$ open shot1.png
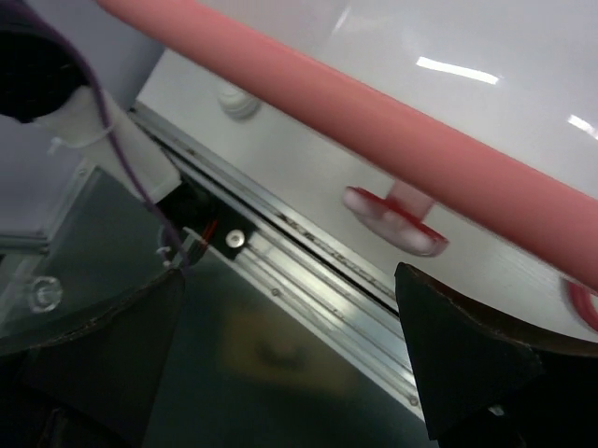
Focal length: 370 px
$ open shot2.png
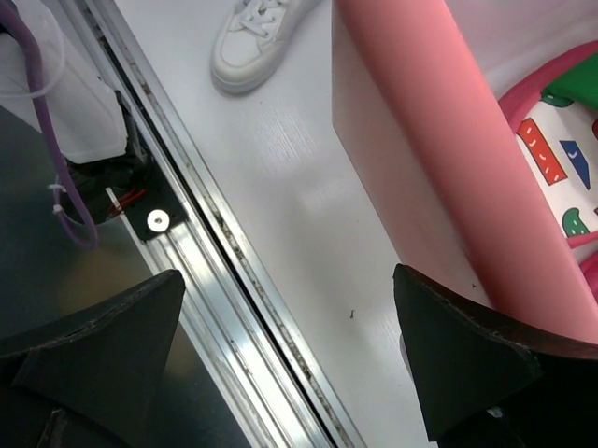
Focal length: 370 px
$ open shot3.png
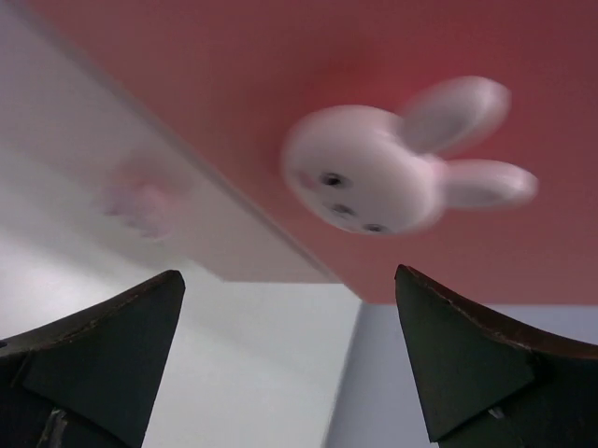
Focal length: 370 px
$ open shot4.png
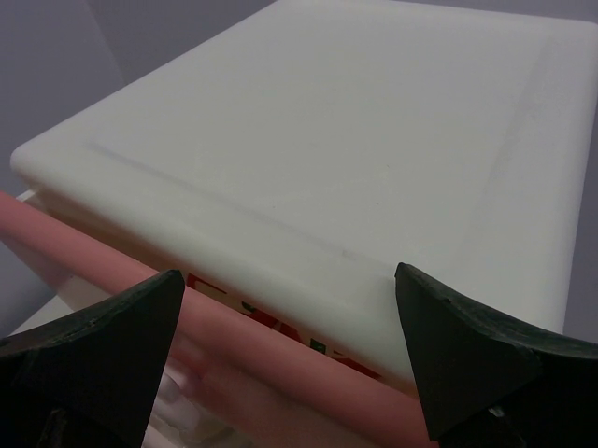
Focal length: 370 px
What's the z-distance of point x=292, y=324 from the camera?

5.8 in

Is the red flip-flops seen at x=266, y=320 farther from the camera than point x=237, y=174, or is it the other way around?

point x=237, y=174

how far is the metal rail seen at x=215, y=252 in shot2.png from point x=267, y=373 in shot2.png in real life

6.9 in

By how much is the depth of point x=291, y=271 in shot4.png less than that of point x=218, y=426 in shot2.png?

12.8 in

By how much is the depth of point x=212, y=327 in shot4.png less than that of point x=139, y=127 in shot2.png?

14.1 in

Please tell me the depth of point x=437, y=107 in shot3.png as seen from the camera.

3.2 in

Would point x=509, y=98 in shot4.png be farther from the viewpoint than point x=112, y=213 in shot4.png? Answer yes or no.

yes

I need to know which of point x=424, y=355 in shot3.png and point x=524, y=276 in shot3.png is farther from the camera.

point x=524, y=276 in shot3.png

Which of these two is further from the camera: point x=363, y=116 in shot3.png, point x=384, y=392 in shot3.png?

point x=384, y=392 in shot3.png

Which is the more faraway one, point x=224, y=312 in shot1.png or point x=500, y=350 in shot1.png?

point x=224, y=312 in shot1.png

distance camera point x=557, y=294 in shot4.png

5.6 in

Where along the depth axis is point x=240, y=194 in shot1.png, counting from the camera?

23.3 in

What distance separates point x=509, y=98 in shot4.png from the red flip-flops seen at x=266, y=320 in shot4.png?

7.8 in

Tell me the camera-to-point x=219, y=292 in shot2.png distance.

19.2 in

